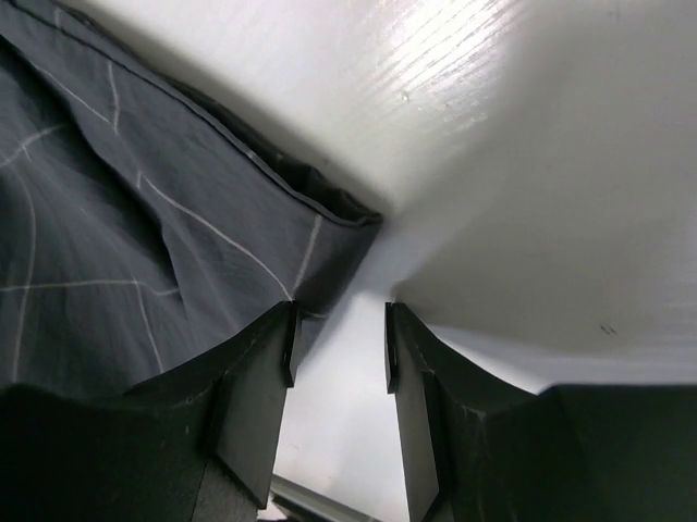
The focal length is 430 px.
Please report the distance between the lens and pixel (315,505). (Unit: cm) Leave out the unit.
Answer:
41.0
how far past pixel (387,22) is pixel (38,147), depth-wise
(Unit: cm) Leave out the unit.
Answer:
10.0
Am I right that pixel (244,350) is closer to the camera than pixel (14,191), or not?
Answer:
Yep.
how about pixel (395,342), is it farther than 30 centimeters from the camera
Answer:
Nope.
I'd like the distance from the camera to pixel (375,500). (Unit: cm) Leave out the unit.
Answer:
30.7
